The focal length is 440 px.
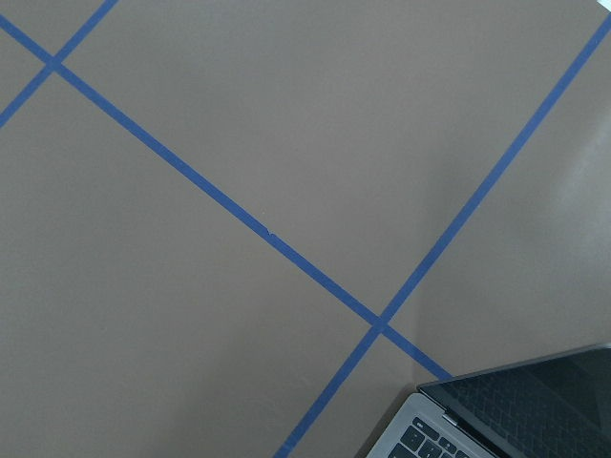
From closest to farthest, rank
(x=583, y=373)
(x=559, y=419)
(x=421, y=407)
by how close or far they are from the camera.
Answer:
(x=583, y=373)
(x=559, y=419)
(x=421, y=407)

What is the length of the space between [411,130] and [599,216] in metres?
0.199

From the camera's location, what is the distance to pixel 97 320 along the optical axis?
1.335 feet

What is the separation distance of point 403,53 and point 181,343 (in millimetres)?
351

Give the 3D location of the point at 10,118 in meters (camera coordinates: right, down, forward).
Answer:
(-0.284, -0.108, 0.425)

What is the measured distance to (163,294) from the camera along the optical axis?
41.1 cm

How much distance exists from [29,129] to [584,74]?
1.800ft

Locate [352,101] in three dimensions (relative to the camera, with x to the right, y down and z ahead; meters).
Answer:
(0.046, -0.127, 0.434)

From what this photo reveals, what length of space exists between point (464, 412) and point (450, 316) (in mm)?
84

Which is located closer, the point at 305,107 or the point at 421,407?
the point at 421,407

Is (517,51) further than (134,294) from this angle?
Yes

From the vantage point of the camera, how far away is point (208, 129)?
1.404 ft

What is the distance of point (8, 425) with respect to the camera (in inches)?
15.53

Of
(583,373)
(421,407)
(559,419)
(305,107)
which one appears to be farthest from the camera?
(305,107)

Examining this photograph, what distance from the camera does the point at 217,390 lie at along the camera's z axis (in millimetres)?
402

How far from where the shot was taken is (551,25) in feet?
1.465

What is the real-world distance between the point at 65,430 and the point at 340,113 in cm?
38.7

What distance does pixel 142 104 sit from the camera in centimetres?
42.9

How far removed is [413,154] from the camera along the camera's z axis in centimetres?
43.0

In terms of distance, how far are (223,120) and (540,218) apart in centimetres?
32.0

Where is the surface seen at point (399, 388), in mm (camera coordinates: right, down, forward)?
(86, 145, 406)

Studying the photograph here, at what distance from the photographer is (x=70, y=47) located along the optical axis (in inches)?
17.07
